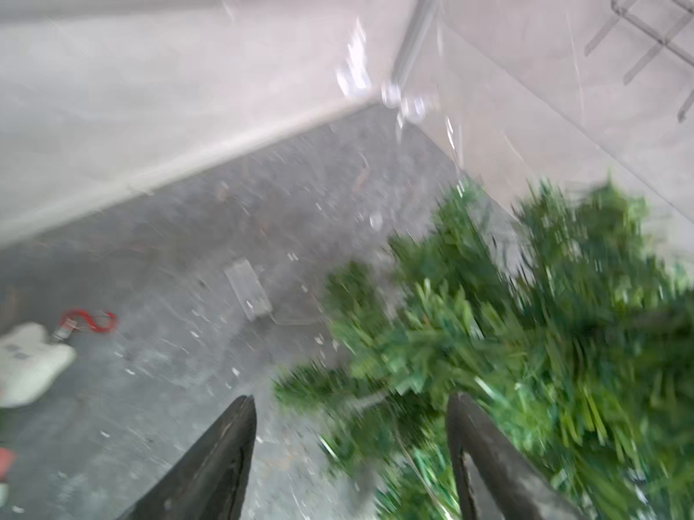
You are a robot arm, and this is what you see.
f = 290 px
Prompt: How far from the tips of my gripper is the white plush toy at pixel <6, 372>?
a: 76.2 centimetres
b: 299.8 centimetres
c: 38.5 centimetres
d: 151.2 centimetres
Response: c

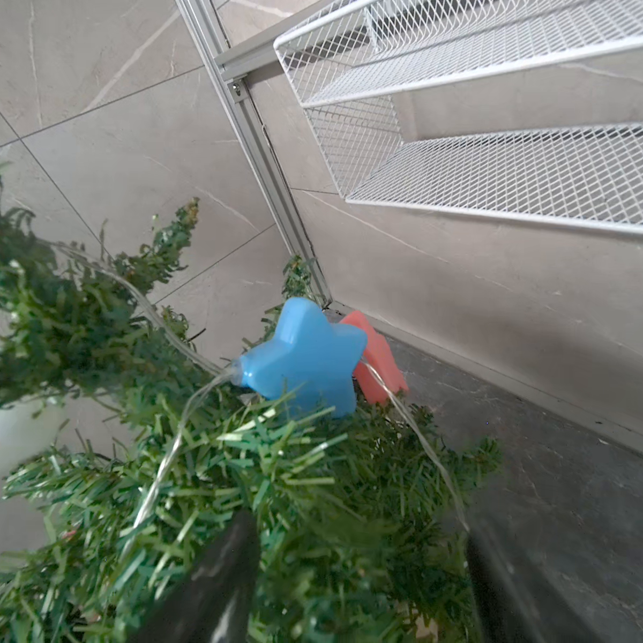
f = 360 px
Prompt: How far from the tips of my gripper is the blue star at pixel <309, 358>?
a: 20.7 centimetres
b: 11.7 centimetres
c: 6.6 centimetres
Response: c

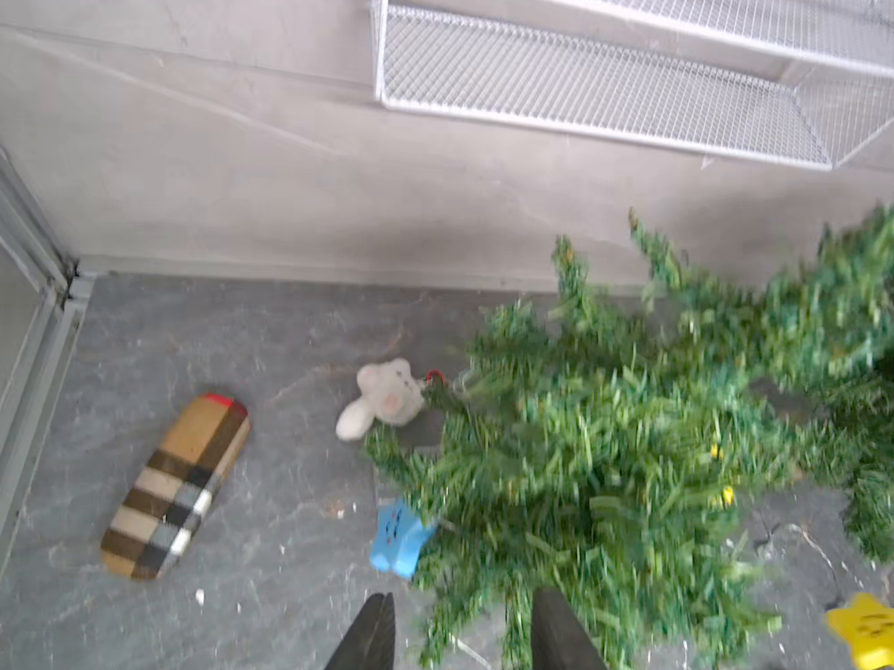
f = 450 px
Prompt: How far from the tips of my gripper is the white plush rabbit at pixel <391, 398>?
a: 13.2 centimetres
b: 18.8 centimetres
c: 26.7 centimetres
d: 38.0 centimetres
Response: d

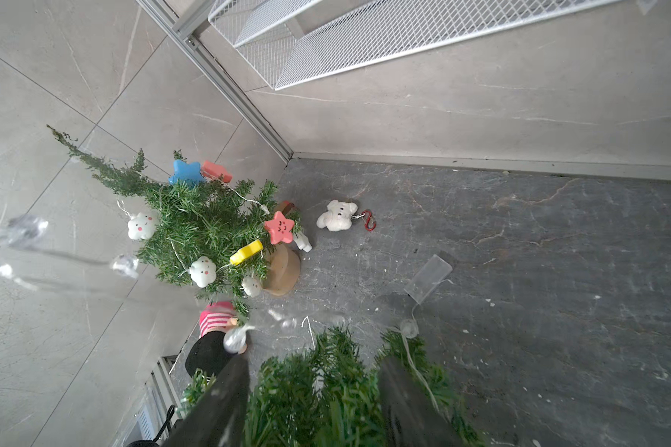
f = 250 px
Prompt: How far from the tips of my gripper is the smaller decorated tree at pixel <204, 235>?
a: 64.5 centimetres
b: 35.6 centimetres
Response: b

